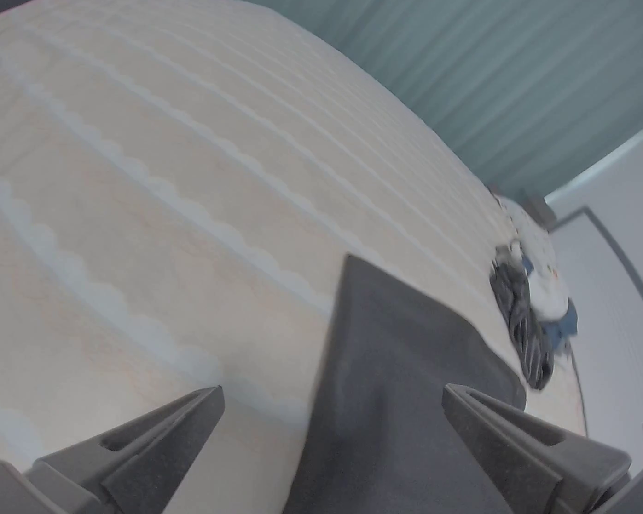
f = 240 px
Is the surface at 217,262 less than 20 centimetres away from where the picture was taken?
yes
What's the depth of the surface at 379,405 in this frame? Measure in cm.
13.2 centimetres
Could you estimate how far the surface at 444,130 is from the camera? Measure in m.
1.284 metres
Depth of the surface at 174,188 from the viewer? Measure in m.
0.148 metres
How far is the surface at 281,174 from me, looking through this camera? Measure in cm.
21.6 centimetres
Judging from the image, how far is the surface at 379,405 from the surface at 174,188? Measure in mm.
199 millimetres
